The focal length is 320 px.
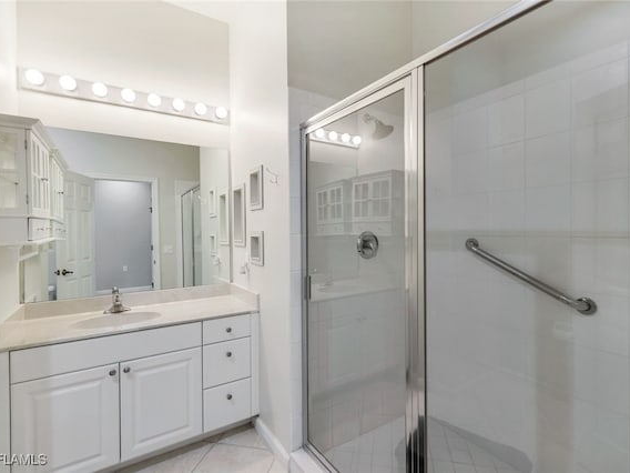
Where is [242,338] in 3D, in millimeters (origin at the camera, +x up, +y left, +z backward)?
(-638, 454, -2047)

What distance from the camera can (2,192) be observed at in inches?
60.6

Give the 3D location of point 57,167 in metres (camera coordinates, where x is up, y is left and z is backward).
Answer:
(0.42, 1.54, -1.98)

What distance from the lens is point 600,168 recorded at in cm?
126

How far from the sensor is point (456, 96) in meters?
1.58

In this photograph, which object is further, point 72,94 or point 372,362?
point 72,94

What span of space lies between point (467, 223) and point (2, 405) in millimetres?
2320

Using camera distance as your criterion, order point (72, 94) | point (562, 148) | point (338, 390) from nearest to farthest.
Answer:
1. point (562, 148)
2. point (338, 390)
3. point (72, 94)

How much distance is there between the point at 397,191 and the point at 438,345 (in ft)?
2.35

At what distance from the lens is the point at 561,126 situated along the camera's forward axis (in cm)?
137

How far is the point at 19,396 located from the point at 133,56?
213 centimetres

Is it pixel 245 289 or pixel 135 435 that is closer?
pixel 135 435

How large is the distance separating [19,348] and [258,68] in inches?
76.6

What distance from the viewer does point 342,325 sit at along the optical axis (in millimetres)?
1681

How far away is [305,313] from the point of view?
70.3 inches

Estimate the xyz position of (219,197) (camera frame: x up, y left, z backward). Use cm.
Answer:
(31, 75, -255)

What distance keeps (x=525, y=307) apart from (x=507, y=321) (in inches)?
4.5

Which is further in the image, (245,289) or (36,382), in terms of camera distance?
(245,289)

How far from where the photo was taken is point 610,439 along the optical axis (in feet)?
4.24

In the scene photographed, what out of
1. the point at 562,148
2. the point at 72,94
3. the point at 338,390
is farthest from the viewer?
the point at 72,94

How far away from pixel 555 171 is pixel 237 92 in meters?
2.11

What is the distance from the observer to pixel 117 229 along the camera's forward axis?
7.42ft

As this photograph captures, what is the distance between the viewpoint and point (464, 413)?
161 centimetres
